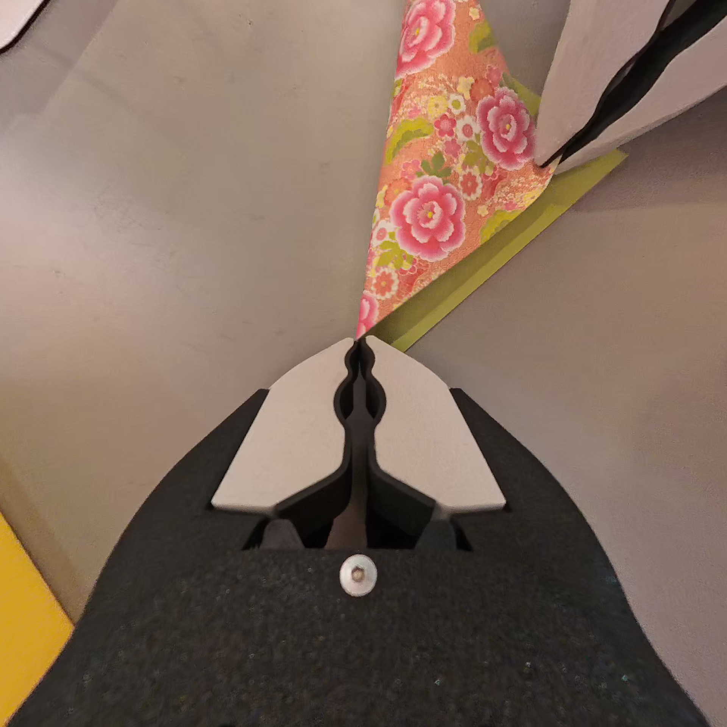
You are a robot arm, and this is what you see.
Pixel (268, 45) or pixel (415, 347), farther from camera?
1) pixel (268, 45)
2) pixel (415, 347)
1)
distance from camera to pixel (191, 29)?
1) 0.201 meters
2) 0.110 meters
1)
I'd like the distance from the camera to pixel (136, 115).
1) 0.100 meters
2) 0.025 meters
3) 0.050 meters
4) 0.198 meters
4)
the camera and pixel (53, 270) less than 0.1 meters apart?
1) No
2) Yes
1)
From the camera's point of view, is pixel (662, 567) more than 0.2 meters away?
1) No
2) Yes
1)
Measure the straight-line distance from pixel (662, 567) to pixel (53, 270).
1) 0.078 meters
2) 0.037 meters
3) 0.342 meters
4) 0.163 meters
3)
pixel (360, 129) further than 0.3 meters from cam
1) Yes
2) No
2)
